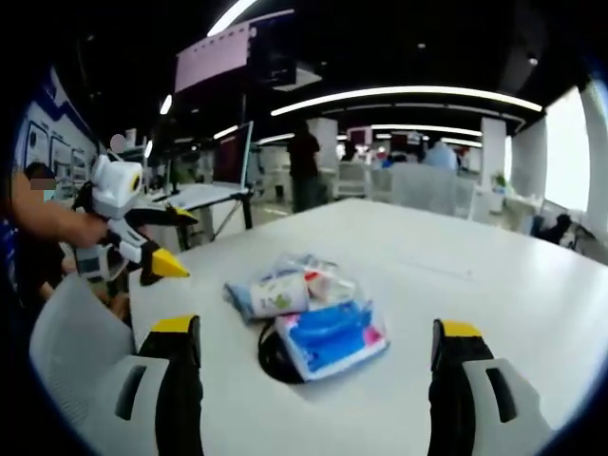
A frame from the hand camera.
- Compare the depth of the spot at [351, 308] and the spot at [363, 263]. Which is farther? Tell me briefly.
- I'd go with the spot at [363, 263].
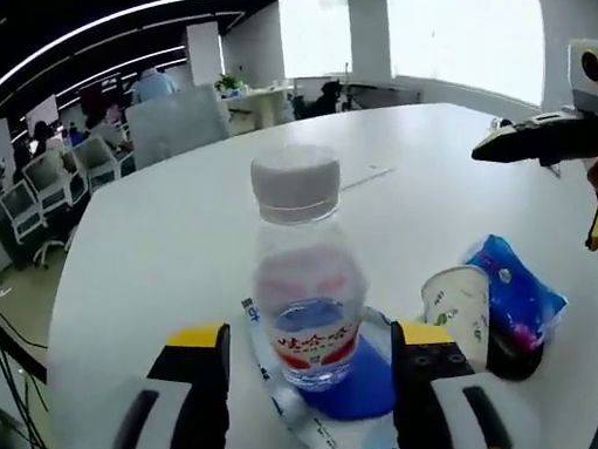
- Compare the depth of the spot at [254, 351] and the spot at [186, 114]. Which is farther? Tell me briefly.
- I'd go with the spot at [186, 114].
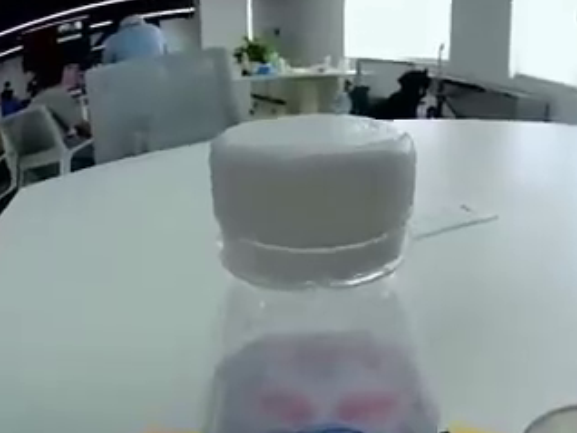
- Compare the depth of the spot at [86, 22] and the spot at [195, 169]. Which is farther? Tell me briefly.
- I'd go with the spot at [86, 22].
